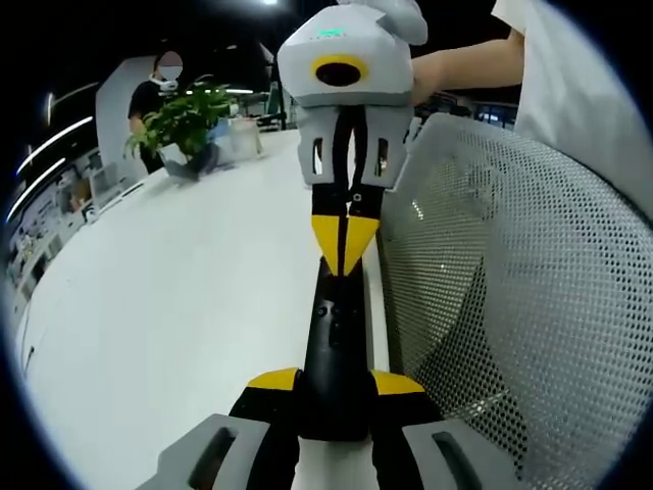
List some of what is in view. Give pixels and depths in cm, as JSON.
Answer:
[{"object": "black remote control", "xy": [337, 337], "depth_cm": 12.4}, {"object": "potted plant", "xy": [184, 117], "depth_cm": 38.2}]

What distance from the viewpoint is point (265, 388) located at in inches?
3.16

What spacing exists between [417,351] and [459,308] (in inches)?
2.01

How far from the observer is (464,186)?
0.174m

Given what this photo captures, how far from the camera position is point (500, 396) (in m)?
0.098

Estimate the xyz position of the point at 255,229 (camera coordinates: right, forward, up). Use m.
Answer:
(-0.105, 0.258, 0.045)

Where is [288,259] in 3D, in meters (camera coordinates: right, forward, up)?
(-0.050, 0.212, 0.005)

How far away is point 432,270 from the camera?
0.193 m

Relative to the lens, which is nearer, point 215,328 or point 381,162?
point 381,162

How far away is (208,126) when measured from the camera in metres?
0.453

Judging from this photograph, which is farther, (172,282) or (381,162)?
(172,282)

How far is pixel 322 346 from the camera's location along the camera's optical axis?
12.1cm

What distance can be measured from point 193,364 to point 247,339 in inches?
1.96

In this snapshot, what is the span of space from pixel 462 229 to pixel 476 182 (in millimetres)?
48

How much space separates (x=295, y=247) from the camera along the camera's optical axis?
22.7cm

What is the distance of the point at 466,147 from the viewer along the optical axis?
0.169 metres

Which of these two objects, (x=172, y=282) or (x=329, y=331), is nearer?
(x=329, y=331)

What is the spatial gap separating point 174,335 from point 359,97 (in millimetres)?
224
